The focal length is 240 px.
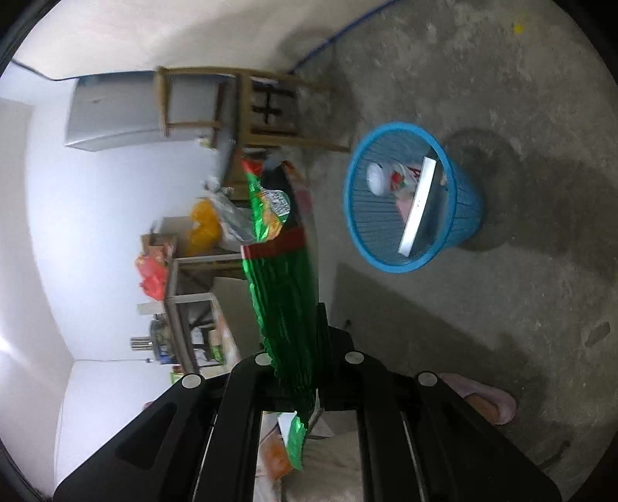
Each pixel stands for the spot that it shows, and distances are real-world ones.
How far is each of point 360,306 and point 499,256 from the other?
520mm

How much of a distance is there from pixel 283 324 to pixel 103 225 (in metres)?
2.633

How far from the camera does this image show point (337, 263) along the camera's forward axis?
92.6cm

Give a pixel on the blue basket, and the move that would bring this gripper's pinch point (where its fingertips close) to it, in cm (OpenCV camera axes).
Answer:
[464,216], offset (26.4, -10.1, 20.2)

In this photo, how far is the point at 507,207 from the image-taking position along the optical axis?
0.326 m

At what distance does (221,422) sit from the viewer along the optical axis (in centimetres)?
4.7

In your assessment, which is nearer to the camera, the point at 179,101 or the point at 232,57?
the point at 232,57

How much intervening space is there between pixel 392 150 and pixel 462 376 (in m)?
0.536

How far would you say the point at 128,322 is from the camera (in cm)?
215.6

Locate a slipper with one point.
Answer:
(487, 398)

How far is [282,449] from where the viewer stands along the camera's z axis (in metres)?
0.241

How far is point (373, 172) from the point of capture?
1.376 ft

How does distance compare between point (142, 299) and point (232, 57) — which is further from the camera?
point (142, 299)

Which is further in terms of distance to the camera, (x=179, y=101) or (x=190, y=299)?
(x=179, y=101)

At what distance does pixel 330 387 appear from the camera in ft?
0.232

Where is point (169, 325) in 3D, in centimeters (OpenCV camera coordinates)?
(-71.2, 36.7, 105.2)

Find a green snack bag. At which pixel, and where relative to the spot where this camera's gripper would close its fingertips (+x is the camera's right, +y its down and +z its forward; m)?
(284, 286), offset (-0.007, -0.028, -0.063)

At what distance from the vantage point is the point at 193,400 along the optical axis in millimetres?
55

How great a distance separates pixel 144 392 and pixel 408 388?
3.048m

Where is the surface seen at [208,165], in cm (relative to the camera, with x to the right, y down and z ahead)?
(-93.4, -85.8, 203.1)
